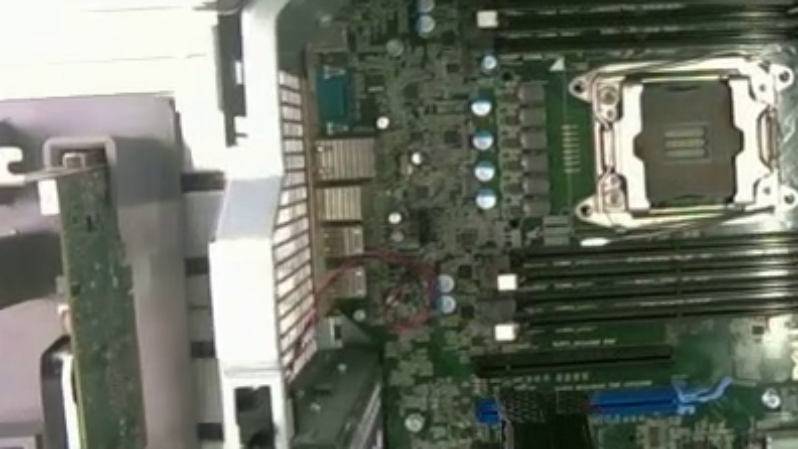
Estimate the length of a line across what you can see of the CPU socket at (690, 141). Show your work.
True size ≈ 8.2 cm
Edges: (596, 146), (777, 137)
Size in pixels = √((777 - 596)² + (146 - 137)²) = 181 px
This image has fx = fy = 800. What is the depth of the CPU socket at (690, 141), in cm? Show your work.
Distance = focal length × true size / size in pixels = 800 × 8.2 / 181 = 36.2 cm
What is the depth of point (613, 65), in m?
0.36
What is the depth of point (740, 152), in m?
0.36
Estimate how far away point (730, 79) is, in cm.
35.6
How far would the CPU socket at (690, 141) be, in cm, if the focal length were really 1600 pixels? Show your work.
Distance = focal length × true size / size in pixels = 1600 × 8.2 / 181 = 72.5 cm
